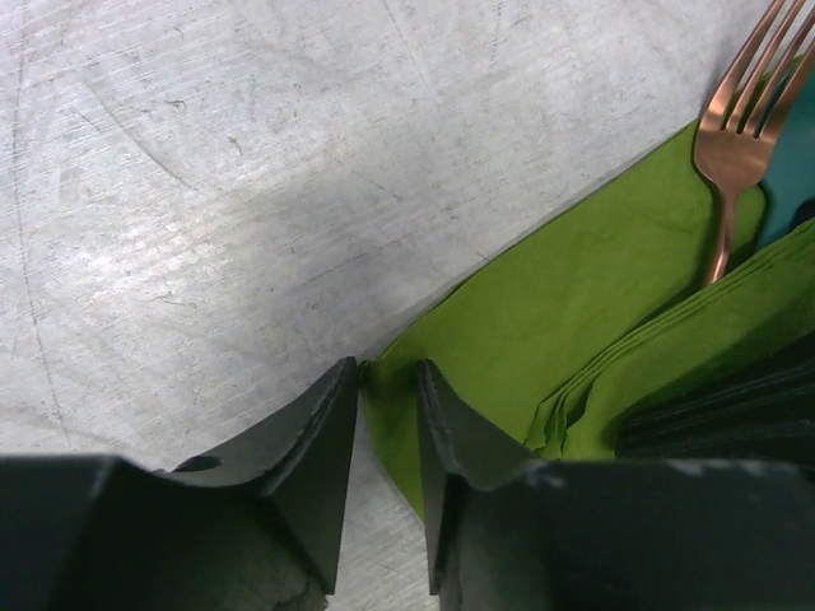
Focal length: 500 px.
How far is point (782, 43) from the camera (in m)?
0.162
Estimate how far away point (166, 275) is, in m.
0.138
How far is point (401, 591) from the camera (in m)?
0.169
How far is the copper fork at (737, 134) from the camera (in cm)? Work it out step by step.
Real size ≈ 2.6 cm
Edges: (700, 119), (771, 149)
Size in pixels = √((771 - 700)² + (149 - 119)²) = 77 px
Distance from the camera = focal length × real size / size in pixels = 500 × 2.6 / 77 = 16.9 cm
